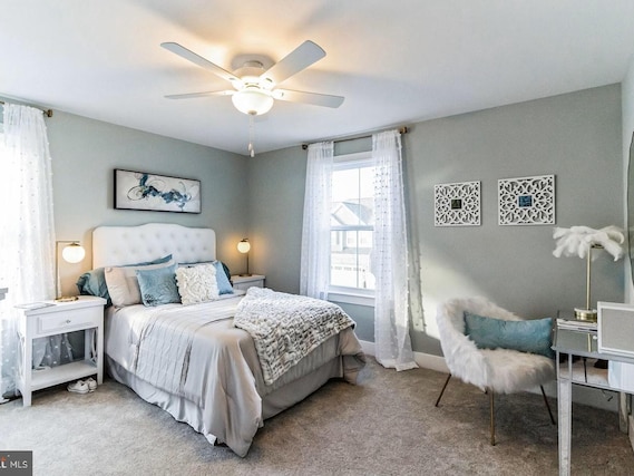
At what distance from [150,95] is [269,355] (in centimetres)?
231

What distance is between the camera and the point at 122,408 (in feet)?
8.89

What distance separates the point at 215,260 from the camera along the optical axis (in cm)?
453

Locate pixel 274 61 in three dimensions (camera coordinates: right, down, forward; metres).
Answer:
(-0.28, -1.18, 2.34)

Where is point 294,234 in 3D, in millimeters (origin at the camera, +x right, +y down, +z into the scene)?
(-296, -44, 4609)

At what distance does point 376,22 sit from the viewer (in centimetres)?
191

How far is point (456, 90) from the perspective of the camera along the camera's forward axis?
9.24 feet

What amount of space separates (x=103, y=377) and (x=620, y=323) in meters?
3.86

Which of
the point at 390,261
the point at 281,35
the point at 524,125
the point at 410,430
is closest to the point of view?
the point at 281,35

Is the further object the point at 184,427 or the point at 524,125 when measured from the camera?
the point at 524,125

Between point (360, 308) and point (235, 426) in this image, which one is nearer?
point (235, 426)

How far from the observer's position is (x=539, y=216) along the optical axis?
2979 mm

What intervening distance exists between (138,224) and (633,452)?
14.8 ft

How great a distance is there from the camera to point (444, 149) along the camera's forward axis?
3466mm

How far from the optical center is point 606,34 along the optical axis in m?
2.04

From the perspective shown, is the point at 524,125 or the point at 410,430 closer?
the point at 410,430

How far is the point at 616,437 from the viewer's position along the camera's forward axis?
7.70 ft

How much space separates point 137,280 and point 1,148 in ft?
5.12

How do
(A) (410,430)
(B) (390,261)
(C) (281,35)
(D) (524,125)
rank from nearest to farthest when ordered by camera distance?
(C) (281,35) < (A) (410,430) < (D) (524,125) < (B) (390,261)

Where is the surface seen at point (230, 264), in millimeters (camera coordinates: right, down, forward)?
(-1213, 374, 4842)

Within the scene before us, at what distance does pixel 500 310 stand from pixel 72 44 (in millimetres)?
3532

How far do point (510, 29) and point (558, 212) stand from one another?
1.61m

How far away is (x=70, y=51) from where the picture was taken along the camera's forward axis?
86.0 inches
